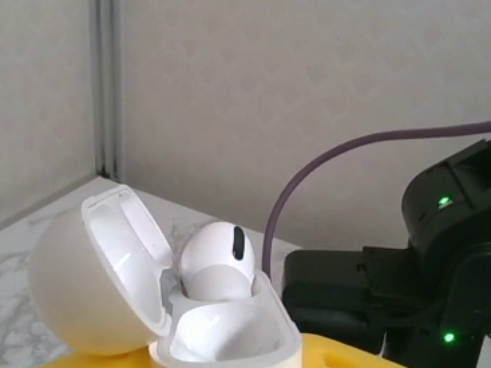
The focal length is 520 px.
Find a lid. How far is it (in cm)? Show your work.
Pixel: (102, 260)
Edges: (70, 212), (138, 347)
Size in pixels = √((138 − 70)² + (347 − 212)²) = 151 px
Actual size ≈ 2.3 cm
Distance = focal length × actual size / size in pixels = 520 × 2.3 / 151 = 7.9 cm
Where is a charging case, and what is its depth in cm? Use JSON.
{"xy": [105, 288], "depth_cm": 7.4}
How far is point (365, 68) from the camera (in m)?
0.675
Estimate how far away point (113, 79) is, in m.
0.855
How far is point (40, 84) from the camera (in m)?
0.754
